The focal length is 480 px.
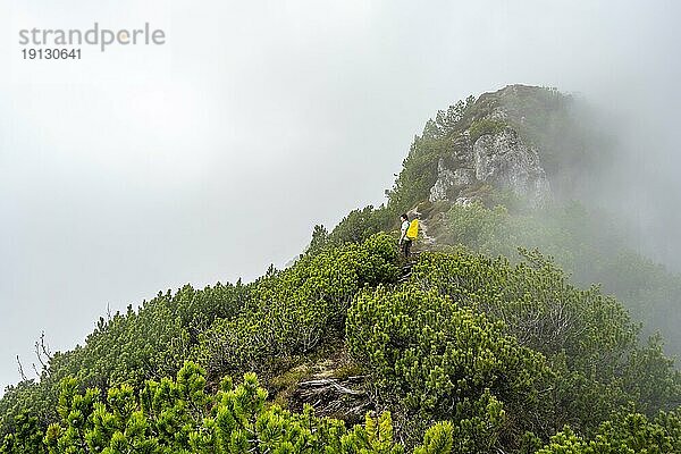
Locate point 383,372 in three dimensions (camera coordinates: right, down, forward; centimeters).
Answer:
(78, 266, 872)

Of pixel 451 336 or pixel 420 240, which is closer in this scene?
pixel 451 336

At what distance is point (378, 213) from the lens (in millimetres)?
29062

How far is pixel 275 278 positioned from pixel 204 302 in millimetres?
2326

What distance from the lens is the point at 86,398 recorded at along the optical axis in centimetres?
593

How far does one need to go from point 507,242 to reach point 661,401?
1143cm

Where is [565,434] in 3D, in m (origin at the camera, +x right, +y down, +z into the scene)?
(3.40, 3.13, 7.21)

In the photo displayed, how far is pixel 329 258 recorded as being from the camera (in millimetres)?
14531

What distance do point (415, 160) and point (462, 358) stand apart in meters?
36.4

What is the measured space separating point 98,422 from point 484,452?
5820 millimetres

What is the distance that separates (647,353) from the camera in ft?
32.2

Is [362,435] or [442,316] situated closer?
[362,435]

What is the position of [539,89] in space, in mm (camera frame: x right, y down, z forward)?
(23888, -16538, 57312)

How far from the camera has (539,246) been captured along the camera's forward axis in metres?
21.9

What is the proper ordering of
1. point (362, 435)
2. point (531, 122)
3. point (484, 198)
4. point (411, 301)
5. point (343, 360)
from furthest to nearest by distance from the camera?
1. point (531, 122)
2. point (484, 198)
3. point (343, 360)
4. point (411, 301)
5. point (362, 435)

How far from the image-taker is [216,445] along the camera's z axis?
5.21 m

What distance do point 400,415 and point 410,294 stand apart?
246cm

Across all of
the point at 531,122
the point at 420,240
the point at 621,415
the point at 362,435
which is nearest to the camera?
the point at 362,435

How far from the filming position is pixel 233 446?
16.8 feet

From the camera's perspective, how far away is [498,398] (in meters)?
8.59

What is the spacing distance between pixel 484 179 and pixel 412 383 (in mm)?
31443

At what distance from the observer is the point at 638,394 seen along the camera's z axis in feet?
30.2

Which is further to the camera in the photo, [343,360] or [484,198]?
[484,198]
